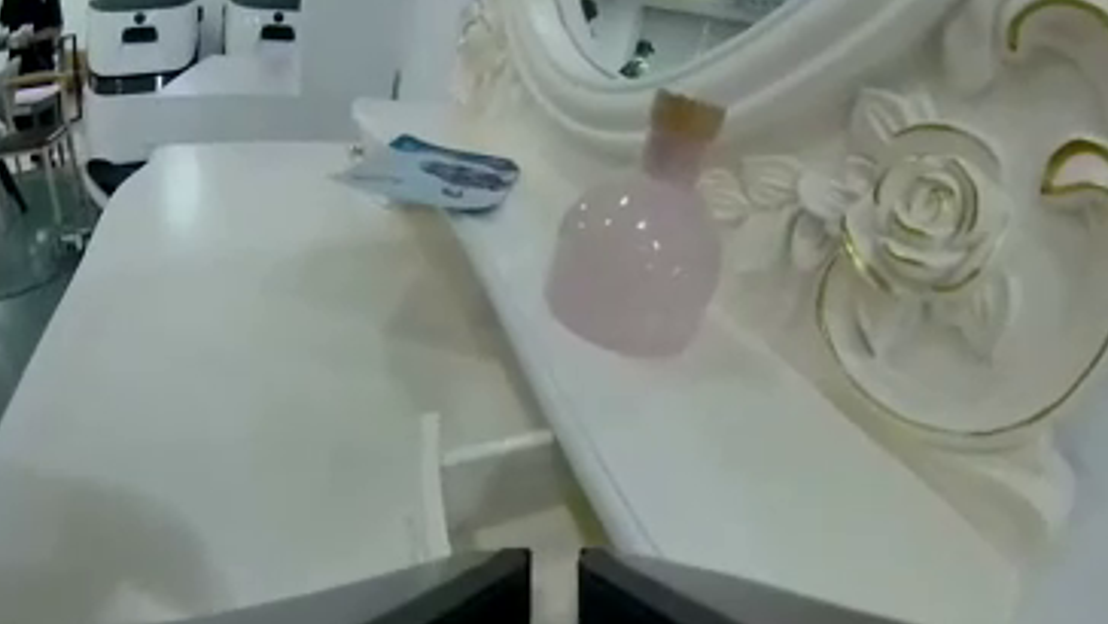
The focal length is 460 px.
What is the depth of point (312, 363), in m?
0.28
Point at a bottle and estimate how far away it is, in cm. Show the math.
Location: (634, 263)
Endpoints: (614, 349), (677, 95)
Size in the image = √((677 - 614)² + (349 - 95)²) = 262 px
Physical size ≈ 10.6 cm
Distance from the camera = focal length · physical size / size in the image = 460 · 10.6 / 262 = 18.6 cm
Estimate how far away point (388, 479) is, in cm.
22.2
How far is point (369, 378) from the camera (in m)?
0.28
